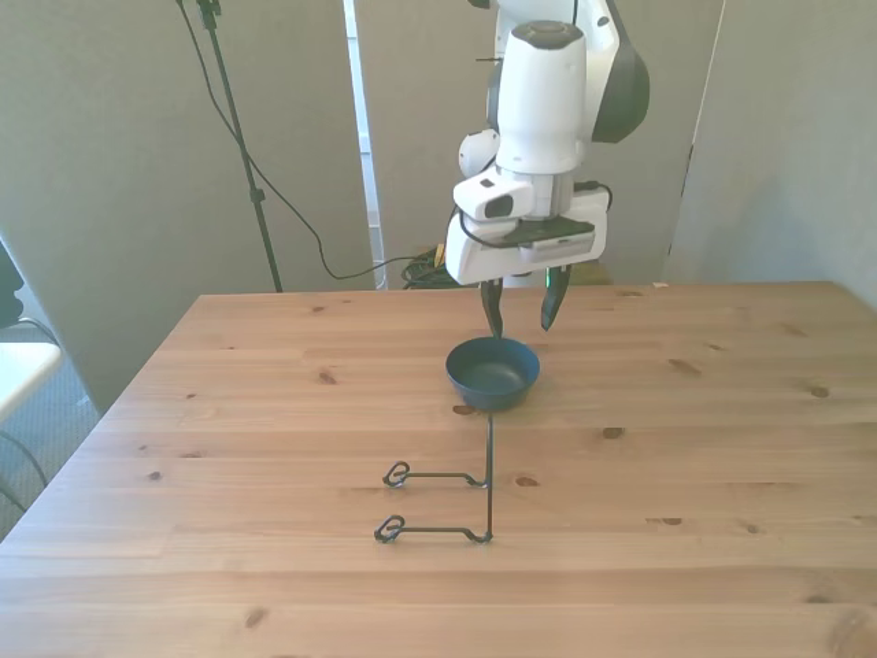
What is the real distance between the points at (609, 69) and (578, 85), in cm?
9.2
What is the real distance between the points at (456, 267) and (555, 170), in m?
0.144
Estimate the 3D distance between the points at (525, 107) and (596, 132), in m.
0.132
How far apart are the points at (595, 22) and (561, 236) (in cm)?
26.6
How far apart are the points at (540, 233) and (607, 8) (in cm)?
29.1
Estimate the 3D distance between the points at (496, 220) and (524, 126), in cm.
9.7
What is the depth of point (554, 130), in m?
0.526
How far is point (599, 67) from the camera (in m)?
0.579
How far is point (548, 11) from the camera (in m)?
0.701
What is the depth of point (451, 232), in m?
0.595
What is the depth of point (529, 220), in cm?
58.8
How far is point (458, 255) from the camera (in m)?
0.587
